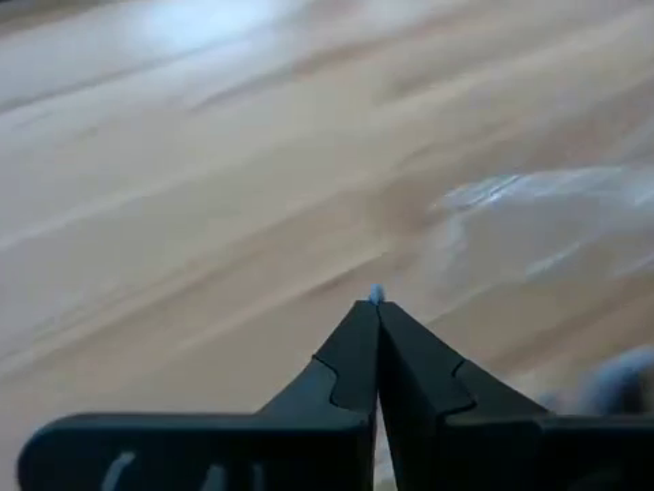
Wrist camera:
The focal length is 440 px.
The spot at pixel x=315, y=152 lies at roughly 27.3 cm from the camera.
From the viewpoint of this photo, the spot at pixel x=6, y=62 is 27.9 cm away.
The spot at pixel x=559, y=333 has a depth from the camera of 23.6 cm.
As far as I can tell, the spot at pixel x=518, y=295 is 24.4 cm from the camera.
Between the spot at pixel x=653, y=373 and the spot at pixel x=251, y=70, the greater distance from the camera belongs to the spot at pixel x=251, y=70.
The depth of the spot at pixel x=3, y=412 is 19.5 cm.
